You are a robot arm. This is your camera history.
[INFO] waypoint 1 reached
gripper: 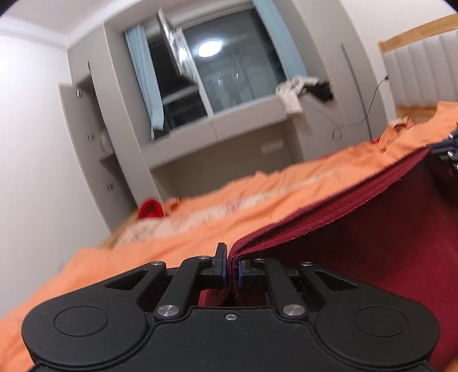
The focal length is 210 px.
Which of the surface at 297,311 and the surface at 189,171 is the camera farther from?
The surface at 189,171 is farther.

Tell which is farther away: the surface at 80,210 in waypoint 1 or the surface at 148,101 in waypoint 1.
the surface at 148,101 in waypoint 1

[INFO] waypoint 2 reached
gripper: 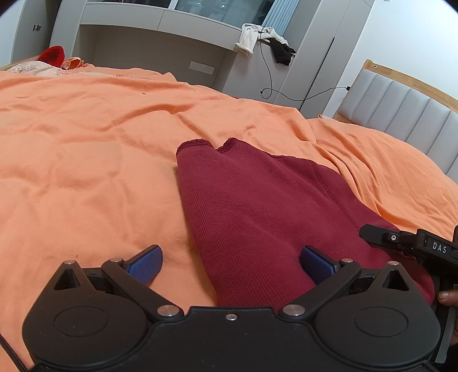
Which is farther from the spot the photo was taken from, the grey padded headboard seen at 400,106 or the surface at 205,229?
The grey padded headboard seen at 400,106, by depth.

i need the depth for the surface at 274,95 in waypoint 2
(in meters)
1.68 meters.

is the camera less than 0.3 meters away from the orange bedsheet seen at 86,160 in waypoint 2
Yes

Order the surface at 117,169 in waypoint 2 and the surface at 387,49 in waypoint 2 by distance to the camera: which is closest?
It looks like the surface at 117,169 in waypoint 2 is nearer.

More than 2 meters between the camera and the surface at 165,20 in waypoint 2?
No

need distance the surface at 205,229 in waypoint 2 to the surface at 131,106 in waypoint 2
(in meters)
About 0.27 meters, straight-line.

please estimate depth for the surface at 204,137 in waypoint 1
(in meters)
Roughly 1.76 meters.

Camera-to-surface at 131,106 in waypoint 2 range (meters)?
Roughly 0.30 meters.

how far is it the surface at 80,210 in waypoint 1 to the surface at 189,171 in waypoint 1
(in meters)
They're about 1.25 meters apart.

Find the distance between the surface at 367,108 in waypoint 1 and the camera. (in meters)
The camera is 1.58 meters from the surface at 367,108 in waypoint 1.

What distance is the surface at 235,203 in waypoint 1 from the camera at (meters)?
I'd estimate 0.90 meters.

